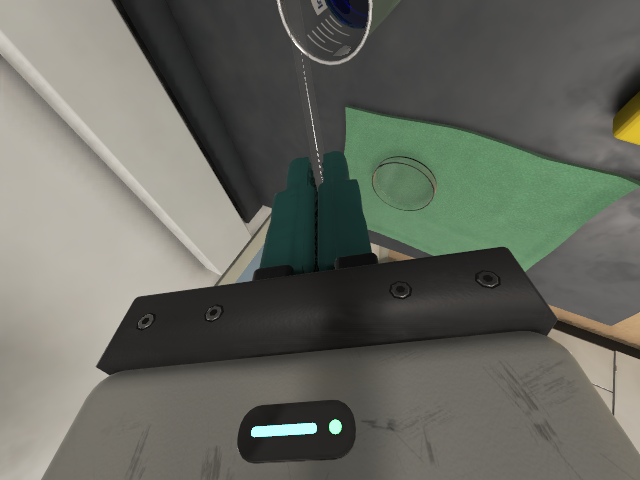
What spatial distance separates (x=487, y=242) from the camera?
41.4cm

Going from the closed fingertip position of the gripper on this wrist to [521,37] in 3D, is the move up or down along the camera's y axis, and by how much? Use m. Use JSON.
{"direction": "up", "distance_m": 0.130}

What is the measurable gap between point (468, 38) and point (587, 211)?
0.222 m

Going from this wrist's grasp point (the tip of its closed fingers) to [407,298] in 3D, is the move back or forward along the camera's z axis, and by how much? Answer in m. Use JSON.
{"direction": "back", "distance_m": 0.090}

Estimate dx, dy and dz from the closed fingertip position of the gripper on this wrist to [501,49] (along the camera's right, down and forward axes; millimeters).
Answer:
(153, -129, 91)

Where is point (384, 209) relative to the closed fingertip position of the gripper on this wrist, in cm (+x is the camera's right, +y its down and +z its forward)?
(10.6, -1.8, 32.1)

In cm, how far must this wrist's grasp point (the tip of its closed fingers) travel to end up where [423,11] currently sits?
21.1

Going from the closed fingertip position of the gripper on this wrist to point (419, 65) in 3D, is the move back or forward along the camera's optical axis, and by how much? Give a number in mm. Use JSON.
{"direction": "forward", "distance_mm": 131}

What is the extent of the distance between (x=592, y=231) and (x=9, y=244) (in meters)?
0.662

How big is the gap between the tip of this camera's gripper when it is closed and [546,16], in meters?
0.225

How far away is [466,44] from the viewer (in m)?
0.250

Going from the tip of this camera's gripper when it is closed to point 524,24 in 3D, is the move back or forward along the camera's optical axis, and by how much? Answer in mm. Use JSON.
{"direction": "forward", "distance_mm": 72}

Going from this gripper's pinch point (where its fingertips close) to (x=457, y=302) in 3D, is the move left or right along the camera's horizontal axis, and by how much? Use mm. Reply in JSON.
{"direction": "right", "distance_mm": 27}

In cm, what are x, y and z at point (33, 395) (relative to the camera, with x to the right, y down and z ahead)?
(-39.5, 21.4, 39.3)

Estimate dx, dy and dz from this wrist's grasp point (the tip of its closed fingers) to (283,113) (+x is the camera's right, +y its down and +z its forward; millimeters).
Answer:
(-55, -155, 271)

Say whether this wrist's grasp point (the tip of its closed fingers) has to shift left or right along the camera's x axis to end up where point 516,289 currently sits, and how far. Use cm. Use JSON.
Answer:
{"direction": "right", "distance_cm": 3.8}

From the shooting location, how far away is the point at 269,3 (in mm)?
306

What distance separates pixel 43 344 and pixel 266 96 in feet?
1.498

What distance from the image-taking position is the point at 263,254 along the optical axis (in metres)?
0.094

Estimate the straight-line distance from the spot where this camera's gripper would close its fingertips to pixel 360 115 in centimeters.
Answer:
24.1
